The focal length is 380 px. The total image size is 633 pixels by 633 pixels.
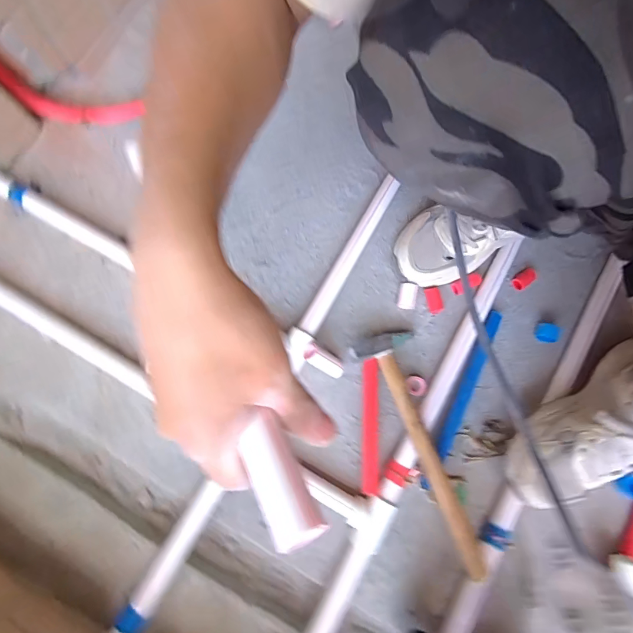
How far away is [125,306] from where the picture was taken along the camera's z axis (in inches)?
21.88

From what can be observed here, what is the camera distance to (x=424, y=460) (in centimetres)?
48.0

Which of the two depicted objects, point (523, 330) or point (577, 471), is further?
point (523, 330)

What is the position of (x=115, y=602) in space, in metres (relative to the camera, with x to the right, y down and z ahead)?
(-0.243, 0.345, 0.469)

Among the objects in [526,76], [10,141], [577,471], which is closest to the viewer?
[526,76]

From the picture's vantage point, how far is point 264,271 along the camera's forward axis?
57.3cm

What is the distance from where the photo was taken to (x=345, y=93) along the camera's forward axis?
640mm

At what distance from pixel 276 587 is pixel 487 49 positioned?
60.5 cm

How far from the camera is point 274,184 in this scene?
589 mm

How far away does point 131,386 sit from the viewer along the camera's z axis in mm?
505

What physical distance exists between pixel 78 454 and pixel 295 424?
18.61 inches

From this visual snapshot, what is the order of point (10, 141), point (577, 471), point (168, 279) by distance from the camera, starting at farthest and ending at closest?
point (10, 141) > point (577, 471) > point (168, 279)

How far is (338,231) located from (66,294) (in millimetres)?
410

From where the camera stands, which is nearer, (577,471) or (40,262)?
(577,471)

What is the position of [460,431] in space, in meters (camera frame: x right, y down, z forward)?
(0.201, 0.161, 0.534)

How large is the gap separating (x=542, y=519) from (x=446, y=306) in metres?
0.323

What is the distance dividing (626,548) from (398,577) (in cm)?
29.4

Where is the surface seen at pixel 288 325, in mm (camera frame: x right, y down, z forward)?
(-41, 13, 548)

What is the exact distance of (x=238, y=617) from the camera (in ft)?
1.614

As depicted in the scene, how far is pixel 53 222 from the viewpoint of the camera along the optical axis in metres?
0.542

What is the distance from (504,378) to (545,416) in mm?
77

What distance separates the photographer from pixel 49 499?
51.2cm

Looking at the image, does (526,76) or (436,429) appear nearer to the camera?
(526,76)
